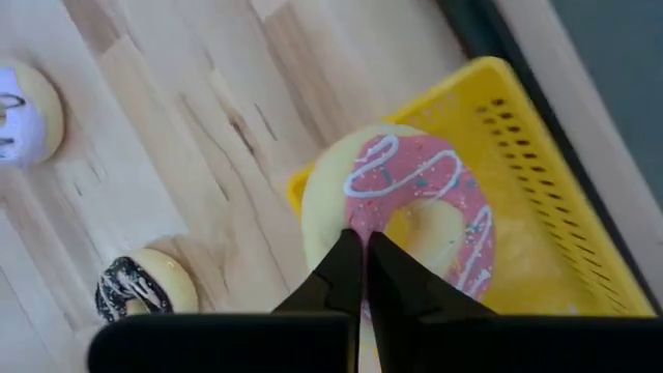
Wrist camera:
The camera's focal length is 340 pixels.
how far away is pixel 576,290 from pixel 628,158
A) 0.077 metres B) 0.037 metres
A) 0.077 metres
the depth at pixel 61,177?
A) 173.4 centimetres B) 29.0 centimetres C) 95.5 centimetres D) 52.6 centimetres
B) 29.0 centimetres
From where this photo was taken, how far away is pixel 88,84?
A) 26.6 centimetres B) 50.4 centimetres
A) 26.6 centimetres
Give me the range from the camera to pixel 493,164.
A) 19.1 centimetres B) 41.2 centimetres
A) 19.1 centimetres
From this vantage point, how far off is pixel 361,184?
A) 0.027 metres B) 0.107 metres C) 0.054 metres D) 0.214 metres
B) 0.107 metres
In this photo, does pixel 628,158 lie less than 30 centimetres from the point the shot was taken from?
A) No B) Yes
B) Yes
